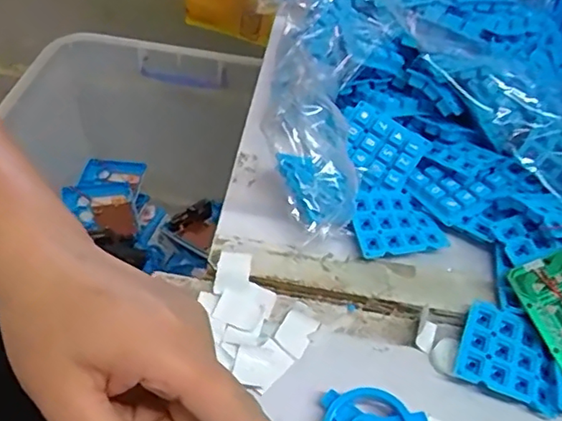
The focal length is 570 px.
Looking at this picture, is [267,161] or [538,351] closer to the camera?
[538,351]

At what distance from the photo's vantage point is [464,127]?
1.358 feet

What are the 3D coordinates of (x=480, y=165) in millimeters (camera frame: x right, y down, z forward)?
(135, -30, 393)

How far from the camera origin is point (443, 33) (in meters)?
0.417

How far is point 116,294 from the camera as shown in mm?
231

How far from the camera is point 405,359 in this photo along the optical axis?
346 mm

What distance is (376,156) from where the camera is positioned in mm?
407

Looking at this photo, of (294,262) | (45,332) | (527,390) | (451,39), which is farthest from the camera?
(451,39)

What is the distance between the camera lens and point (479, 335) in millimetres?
343

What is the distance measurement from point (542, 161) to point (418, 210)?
86mm

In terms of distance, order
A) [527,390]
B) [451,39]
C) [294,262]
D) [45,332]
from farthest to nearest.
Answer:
[451,39]
[294,262]
[527,390]
[45,332]

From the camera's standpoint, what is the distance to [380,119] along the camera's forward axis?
0.410 meters

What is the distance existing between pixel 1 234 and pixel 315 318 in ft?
0.627

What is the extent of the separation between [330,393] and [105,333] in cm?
14.8

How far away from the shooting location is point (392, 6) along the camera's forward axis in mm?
427

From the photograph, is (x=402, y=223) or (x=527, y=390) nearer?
(x=527, y=390)

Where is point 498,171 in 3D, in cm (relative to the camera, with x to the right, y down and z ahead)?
(14.9, -2.7, 40.1)

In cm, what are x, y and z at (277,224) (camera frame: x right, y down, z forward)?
(-0.3, 1.0, 38.9)

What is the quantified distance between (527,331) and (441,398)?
6.7 cm

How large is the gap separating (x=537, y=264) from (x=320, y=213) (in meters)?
0.134

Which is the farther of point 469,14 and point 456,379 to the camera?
point 469,14

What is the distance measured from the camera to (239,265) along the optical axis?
363mm

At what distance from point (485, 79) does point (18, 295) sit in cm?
32.5
